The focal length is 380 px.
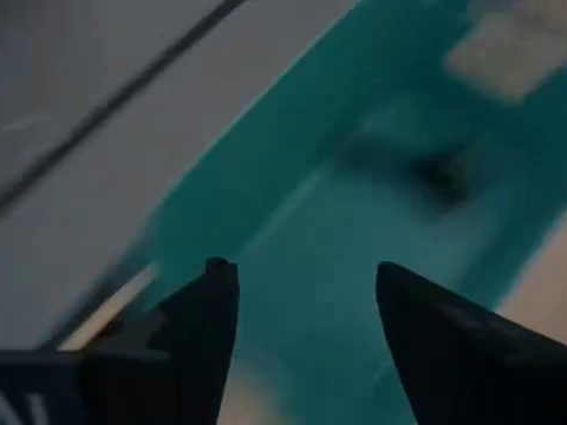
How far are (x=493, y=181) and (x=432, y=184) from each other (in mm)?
47

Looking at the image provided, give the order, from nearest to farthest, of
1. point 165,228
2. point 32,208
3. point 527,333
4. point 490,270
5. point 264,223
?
point 527,333 → point 165,228 → point 490,270 → point 264,223 → point 32,208

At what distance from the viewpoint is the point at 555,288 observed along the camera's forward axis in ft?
0.93

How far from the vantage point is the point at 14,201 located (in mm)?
389

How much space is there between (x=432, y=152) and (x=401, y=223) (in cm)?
7.0

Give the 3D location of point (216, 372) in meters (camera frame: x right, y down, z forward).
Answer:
(-0.014, 0.034, 0.080)

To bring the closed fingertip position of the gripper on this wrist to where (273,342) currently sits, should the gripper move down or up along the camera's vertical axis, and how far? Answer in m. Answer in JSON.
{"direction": "down", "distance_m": 0.079}

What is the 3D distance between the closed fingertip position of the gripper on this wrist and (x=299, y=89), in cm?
17.0

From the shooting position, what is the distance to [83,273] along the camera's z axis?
0.34m

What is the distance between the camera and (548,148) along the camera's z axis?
0.898ft

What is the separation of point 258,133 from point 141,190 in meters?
0.18

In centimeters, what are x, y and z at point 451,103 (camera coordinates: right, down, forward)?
(14.4, -9.3, 32.8)

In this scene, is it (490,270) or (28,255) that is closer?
(490,270)

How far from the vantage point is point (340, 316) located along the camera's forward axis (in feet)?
0.96

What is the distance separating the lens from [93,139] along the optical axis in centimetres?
40.2

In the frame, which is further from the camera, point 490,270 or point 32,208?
point 32,208

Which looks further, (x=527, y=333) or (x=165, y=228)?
(x=165, y=228)

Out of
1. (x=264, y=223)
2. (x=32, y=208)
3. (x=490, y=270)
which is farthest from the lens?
(x=32, y=208)

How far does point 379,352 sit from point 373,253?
0.246 ft

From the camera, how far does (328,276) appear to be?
0.995ft

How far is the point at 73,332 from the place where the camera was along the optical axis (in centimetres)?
32.2

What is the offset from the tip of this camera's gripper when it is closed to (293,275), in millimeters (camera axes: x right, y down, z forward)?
(-1, 30, 196)

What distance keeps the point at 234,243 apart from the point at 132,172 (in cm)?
15.3

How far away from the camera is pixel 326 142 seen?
12.43 inches

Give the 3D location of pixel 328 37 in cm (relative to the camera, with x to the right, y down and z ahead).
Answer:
(2.8, -10.9, 23.9)

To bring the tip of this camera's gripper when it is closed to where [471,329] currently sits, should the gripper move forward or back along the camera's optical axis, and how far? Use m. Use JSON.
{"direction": "back", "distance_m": 0.042}

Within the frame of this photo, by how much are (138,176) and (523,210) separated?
1.116 feet
